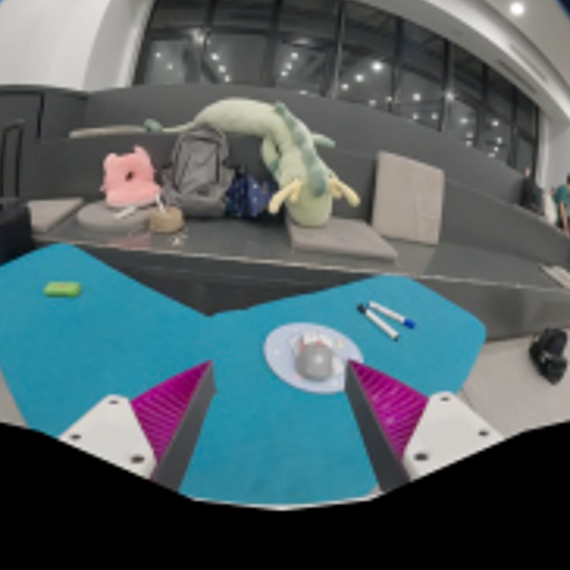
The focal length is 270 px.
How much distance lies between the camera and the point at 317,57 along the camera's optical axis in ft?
6.937

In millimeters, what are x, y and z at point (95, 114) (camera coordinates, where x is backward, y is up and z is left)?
(-1383, 1263, 1459)

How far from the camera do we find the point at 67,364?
35.9 centimetres

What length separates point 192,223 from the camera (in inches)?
45.12

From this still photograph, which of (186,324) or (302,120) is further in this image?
(302,120)

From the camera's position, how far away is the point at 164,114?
4.966 ft

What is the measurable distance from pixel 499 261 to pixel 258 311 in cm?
175.6

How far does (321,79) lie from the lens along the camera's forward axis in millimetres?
2247

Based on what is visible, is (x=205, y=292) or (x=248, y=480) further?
(x=205, y=292)

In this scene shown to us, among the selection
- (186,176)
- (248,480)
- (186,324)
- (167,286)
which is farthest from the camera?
(186,176)

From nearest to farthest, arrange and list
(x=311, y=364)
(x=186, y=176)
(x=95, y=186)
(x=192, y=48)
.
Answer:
(x=311, y=364)
(x=186, y=176)
(x=95, y=186)
(x=192, y=48)

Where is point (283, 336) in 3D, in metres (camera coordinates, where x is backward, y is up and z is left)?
(-0.560, -0.107, 0.003)

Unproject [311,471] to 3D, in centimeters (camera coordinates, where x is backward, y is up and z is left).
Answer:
(-30.6, -25.5, -3.6)

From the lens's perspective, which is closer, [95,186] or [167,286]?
[167,286]

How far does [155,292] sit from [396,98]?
10.100 feet

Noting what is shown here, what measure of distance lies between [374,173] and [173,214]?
1064 mm

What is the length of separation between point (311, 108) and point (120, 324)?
1822 mm

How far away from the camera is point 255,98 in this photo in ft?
5.117

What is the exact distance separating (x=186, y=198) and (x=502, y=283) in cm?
160.9

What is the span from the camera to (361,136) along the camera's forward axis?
175.4cm

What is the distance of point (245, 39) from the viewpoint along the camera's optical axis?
194.0cm

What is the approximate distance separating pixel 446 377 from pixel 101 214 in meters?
1.344

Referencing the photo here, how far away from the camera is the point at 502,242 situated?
166.9cm
